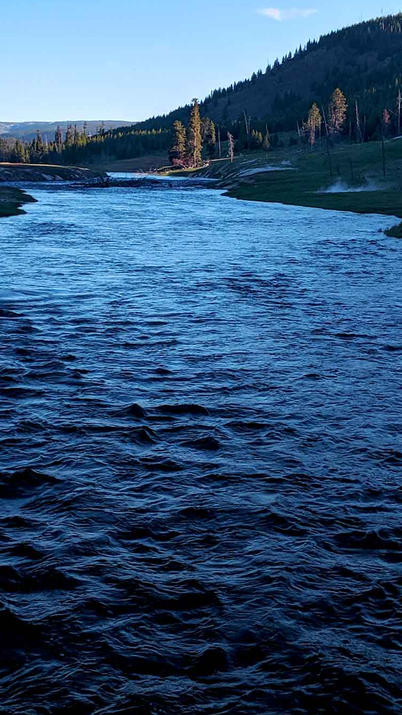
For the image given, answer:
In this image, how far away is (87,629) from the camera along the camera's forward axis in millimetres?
8077

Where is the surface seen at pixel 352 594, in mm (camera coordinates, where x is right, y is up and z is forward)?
(1887, -2960, 8811)

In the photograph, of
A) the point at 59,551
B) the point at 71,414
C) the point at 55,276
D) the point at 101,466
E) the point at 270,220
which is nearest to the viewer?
the point at 59,551

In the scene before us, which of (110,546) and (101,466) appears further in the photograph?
(101,466)

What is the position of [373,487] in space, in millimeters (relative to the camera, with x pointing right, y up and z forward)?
(2870, -2154, 11712)

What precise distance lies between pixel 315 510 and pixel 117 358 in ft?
33.5

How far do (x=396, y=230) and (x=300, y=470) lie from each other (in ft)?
141

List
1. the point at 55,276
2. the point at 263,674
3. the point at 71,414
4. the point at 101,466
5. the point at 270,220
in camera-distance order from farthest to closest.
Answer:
the point at 270,220 → the point at 55,276 → the point at 71,414 → the point at 101,466 → the point at 263,674

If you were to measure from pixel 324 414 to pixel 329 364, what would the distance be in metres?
4.07

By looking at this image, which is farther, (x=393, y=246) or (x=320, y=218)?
(x=320, y=218)

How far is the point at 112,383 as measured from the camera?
17.7 metres

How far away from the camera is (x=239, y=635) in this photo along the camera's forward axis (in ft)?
26.3

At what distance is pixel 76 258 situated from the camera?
4110cm

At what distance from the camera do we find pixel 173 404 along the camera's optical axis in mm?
16118

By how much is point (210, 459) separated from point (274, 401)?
11.8ft

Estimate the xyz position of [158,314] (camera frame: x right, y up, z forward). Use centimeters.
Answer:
(-160, 160, 2604)

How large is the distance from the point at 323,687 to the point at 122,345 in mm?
15259

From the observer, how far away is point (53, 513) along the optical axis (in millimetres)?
10842

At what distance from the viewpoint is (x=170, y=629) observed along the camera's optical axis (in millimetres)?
8115

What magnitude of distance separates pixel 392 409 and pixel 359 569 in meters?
6.66

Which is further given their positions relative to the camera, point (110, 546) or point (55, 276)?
point (55, 276)

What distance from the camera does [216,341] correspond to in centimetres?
2185

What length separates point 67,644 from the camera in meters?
7.81
